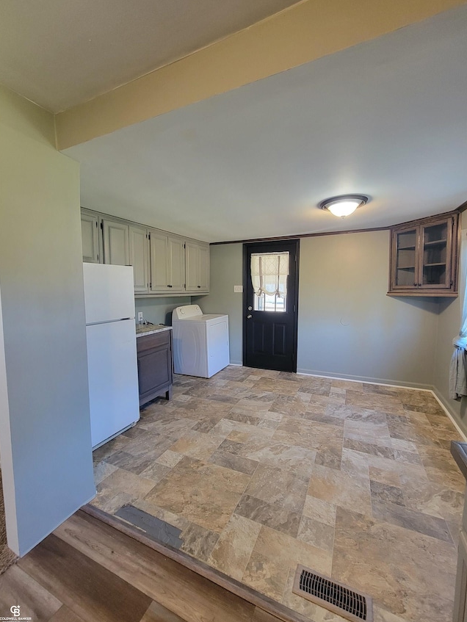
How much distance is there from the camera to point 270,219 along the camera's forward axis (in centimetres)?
295

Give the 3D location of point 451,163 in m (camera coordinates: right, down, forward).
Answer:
(1.43, -0.97, 1.62)

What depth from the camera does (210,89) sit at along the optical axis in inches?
39.3

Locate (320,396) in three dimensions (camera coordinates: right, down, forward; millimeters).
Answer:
(1159, 1137, 3275)

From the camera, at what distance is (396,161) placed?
1582 mm

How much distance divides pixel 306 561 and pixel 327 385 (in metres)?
2.54

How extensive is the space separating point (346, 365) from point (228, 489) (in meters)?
2.76

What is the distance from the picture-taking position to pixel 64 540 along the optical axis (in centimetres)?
141

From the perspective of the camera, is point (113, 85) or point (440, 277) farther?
point (440, 277)

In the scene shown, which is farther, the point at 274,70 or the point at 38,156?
the point at 38,156

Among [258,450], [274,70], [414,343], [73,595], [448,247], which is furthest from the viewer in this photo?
[414,343]

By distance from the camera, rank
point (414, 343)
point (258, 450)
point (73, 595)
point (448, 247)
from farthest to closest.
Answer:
1. point (414, 343)
2. point (448, 247)
3. point (258, 450)
4. point (73, 595)

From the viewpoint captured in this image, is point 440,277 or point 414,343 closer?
point 440,277

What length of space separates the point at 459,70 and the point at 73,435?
102 inches

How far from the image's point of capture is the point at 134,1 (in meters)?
0.81

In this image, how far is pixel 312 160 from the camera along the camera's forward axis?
1.57 meters

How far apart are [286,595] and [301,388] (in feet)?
8.26

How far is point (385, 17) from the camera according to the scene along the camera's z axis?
0.77 m

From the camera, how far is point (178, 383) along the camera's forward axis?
12.3 ft

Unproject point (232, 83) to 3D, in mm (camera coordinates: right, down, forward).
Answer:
(-4, -884, 959)

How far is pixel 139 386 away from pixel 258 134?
2.59m

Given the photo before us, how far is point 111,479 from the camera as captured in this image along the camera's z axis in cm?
187

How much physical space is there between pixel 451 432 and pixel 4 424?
3576mm
